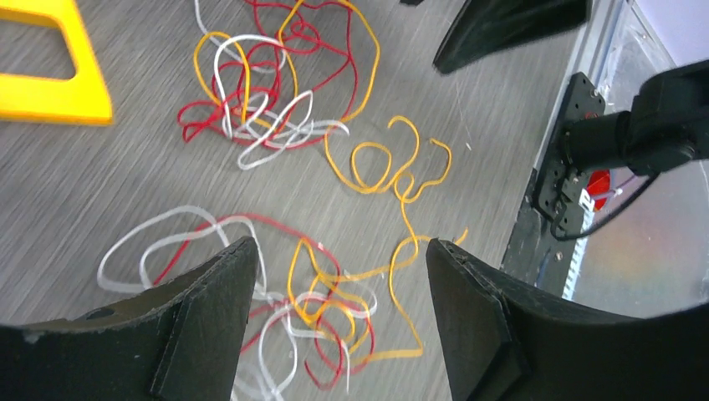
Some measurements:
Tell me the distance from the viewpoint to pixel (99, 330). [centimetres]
Pixel (99, 330) sits about 5.3 cm away.
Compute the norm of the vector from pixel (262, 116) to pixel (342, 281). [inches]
Close to 5.5 in.
